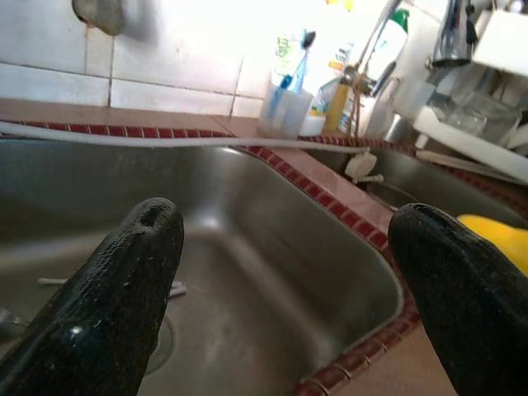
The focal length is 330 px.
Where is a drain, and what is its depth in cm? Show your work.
Pixel: (162, 352)
Opposite edges: (154, 372), (170, 325)
Apparent size = √((170 - 154)² + (372 - 325)²) = 50 px
Physical size ≈ 5.1 cm
Depth = focal length · physical size / apparent size = 330 · 5.1 / 50 = 33.7 cm
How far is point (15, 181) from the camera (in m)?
0.327
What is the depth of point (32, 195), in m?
0.344
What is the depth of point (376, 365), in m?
0.197
